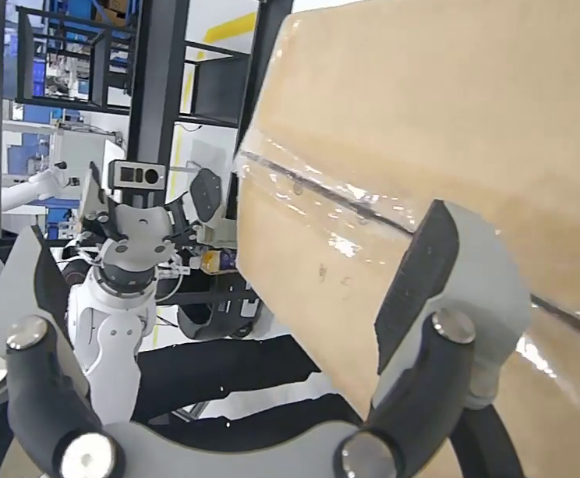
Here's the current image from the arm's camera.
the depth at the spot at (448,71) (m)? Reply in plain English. In camera coordinates, the spot at (448,71) has a depth of 0.175 metres.
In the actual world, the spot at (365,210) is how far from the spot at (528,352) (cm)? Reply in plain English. A string stretched from the spot at (365,210) to the spot at (528,352) would measure 10.3 centimetres.
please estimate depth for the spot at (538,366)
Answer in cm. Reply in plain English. The spot at (538,366) has a depth from the camera of 15.5 centimetres.
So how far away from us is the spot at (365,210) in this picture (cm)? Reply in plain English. Seen from the camera, the spot at (365,210) lies at a depth of 22.9 centimetres.
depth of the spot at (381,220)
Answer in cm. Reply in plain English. The range from the camera to the spot at (381,220) is 22.0 centimetres.
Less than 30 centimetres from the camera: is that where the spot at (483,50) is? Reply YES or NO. YES
